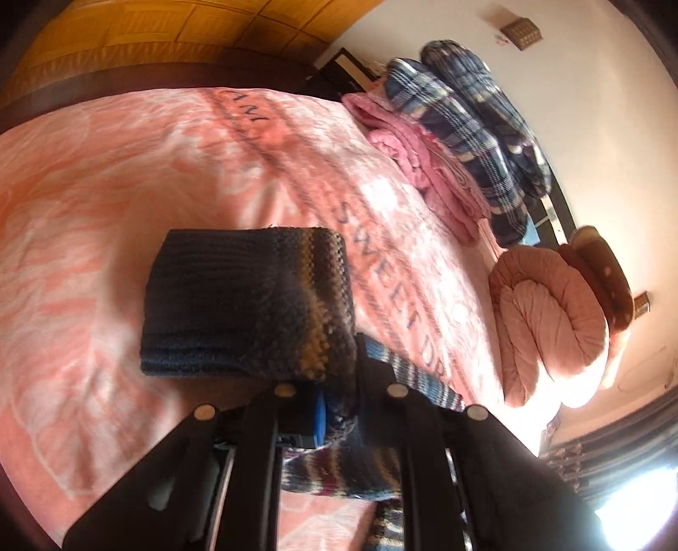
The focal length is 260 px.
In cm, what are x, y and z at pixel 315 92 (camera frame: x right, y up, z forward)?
(-13.8, 105.8, 120.3)

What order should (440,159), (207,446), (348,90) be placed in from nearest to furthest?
1. (207,446)
2. (440,159)
3. (348,90)

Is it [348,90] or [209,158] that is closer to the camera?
[209,158]

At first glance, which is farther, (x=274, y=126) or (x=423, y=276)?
(x=423, y=276)

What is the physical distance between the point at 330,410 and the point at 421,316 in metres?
0.294

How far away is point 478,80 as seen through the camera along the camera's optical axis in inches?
16.18

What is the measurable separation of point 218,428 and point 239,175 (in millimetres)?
232

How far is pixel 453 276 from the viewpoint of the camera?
524 mm

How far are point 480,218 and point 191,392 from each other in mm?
719

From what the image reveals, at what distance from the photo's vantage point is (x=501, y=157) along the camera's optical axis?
476 millimetres

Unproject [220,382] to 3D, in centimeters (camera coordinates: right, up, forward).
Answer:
(-7.5, -6.5, 14.1)

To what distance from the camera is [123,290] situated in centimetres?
12.3

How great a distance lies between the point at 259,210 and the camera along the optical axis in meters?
0.226

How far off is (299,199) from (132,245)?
0.564 ft

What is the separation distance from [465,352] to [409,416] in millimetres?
434

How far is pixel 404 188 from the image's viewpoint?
522 millimetres

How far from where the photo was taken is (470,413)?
0.061 m

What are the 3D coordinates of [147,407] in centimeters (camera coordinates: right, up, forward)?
(-11.0, -7.4, 10.5)

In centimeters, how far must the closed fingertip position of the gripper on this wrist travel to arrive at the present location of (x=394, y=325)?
17.8

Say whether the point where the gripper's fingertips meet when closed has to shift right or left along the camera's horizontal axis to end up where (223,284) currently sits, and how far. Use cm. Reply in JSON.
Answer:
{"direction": "left", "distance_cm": 5.6}

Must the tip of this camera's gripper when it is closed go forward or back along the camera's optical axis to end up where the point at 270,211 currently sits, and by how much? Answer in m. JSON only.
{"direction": "forward", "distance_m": 0.102}

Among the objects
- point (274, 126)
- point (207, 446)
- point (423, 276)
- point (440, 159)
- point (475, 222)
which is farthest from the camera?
point (475, 222)

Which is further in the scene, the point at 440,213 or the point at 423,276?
the point at 440,213

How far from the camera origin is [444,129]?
482 millimetres

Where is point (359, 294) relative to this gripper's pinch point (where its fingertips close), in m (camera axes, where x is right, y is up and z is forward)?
(0.020, 0.018, 0.140)

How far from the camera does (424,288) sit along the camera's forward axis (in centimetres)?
38.8

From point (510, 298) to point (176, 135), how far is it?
0.845m
